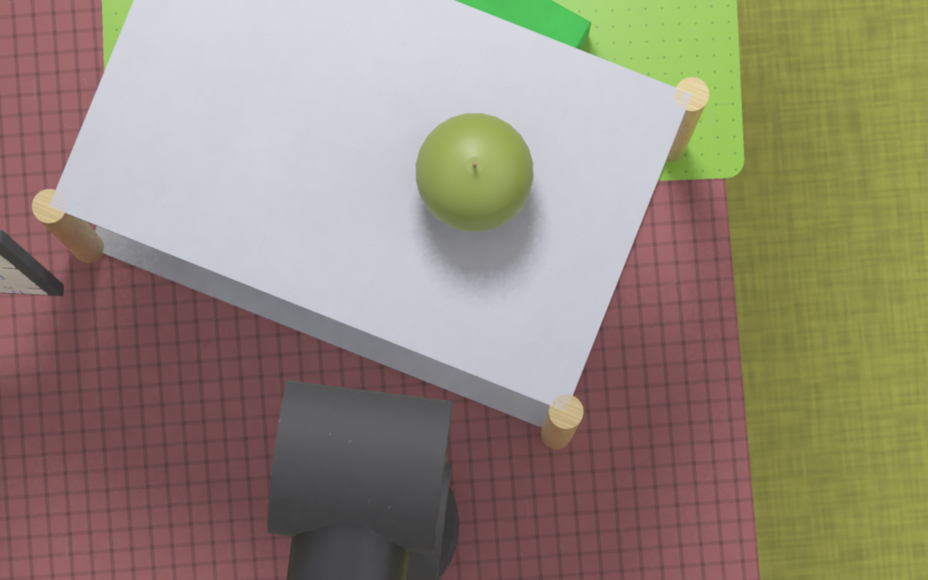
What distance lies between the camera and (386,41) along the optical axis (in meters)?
2.328

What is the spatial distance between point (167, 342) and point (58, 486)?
12.4cm

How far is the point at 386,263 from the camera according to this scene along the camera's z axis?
2315 millimetres

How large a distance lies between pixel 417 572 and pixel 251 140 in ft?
0.975

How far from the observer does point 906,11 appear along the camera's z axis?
3220mm

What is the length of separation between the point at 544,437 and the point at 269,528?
515 millimetres

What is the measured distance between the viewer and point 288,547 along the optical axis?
2.545m

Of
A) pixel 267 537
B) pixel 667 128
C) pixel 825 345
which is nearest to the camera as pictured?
pixel 667 128

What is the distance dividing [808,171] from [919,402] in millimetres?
222

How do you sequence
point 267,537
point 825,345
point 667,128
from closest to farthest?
point 667,128, point 267,537, point 825,345

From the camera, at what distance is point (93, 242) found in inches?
98.16

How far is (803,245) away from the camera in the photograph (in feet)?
10.502

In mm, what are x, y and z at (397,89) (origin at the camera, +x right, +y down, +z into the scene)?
(-42, -126, 2325)

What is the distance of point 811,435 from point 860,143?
0.257 metres

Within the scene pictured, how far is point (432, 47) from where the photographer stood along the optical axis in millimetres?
2328

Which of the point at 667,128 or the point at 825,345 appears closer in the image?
the point at 667,128

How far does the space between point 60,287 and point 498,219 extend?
1.127ft

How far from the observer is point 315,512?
200.2cm

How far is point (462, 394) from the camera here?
255.0cm

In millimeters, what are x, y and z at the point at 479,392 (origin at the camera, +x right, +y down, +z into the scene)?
(11, 71, 2550)

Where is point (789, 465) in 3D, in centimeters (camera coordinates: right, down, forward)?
(28.0, 15.1, 318.3)

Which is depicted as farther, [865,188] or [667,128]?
[865,188]

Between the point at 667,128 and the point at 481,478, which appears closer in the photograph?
the point at 667,128
